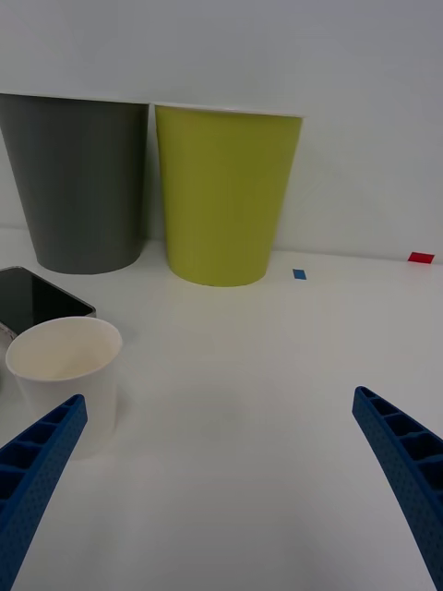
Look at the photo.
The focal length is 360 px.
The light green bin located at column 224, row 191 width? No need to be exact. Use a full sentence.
Edge to edge, the light green bin located at column 224, row 191 spans 7 inches.
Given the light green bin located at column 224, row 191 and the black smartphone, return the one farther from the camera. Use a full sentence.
In this photo, of the light green bin located at column 224, row 191 and the black smartphone, the more distant one is the light green bin.
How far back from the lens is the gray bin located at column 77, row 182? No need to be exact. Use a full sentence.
The z-distance from the camera to the gray bin located at column 77, row 182 is 18 inches.
